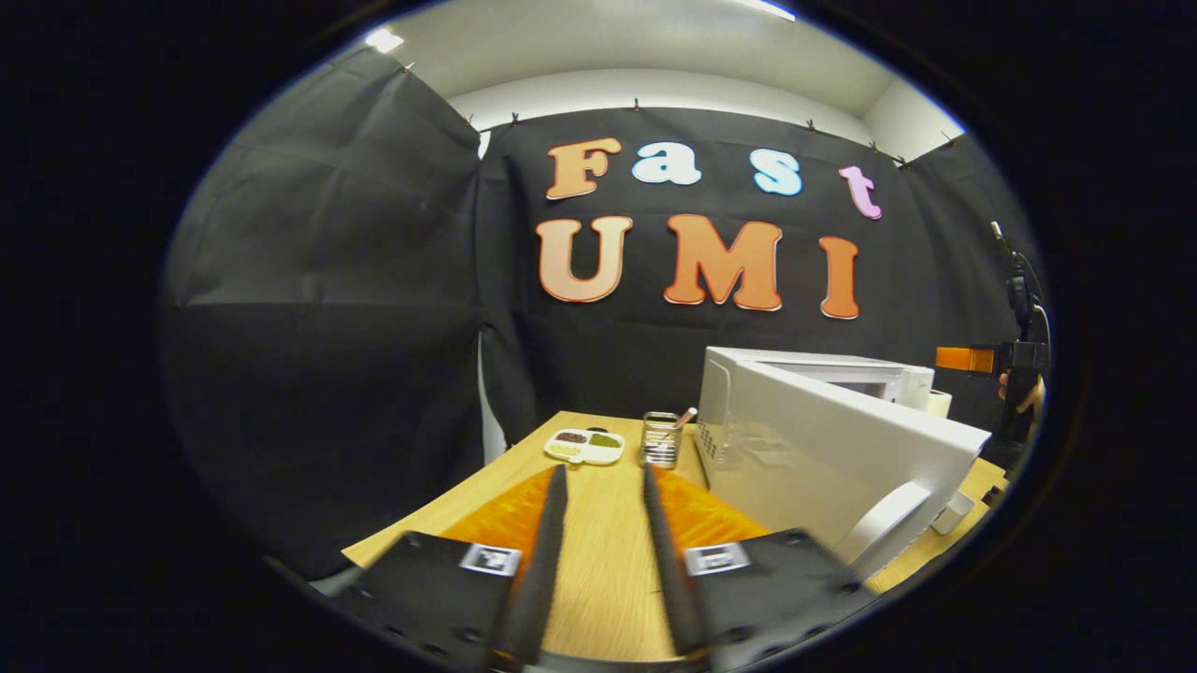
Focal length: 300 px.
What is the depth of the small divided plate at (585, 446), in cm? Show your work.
Actual size: about 16.3 cm
Opposite edges: (544, 444), (624, 449)
Size in pixels = sqrt((624 - 544)^2 + (449 - 444)^2) = 80 px
Depth = focal length * actual size / size in pixels = 300 * 16.3 / 80 = 61.1 cm
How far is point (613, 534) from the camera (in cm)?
30.8
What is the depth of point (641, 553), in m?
0.268
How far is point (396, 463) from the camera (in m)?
0.580
